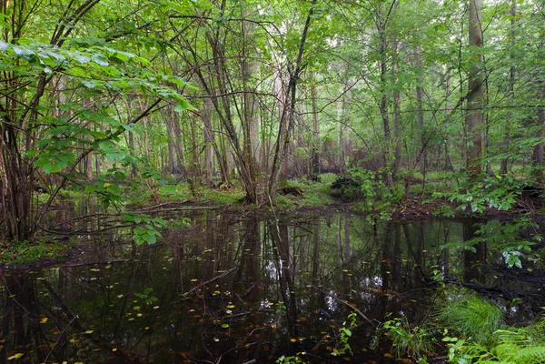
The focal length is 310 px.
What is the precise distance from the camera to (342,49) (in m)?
9.70

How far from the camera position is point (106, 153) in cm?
282

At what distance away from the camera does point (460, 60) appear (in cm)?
745

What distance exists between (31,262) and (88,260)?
86 centimetres

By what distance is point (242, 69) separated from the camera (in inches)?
378

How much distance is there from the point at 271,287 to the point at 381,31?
8.09 meters

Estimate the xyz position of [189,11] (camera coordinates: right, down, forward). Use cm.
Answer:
(-142, -291, 529)

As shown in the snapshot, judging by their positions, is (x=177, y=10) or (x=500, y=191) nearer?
(x=500, y=191)

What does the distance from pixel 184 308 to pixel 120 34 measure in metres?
3.97

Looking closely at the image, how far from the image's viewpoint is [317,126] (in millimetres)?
17484

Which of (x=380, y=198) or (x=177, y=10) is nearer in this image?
(x=177, y=10)

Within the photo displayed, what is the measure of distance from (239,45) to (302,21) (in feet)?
9.58

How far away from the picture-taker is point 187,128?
1280cm

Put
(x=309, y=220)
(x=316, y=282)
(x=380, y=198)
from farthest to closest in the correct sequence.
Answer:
(x=380, y=198), (x=309, y=220), (x=316, y=282)

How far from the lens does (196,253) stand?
20.8 feet

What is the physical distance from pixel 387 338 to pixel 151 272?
380 centimetres

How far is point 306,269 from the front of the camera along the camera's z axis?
5.46 m

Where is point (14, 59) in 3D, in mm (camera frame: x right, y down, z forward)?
(-2203, -1041, 2633)

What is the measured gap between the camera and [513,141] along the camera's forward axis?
4508 millimetres

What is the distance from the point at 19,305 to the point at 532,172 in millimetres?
10278

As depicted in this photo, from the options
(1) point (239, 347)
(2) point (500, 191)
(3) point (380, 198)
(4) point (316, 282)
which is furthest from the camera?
(3) point (380, 198)

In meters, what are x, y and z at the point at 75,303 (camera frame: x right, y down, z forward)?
(-2.59, 1.59, 4.06)

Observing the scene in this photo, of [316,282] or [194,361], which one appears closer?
[194,361]
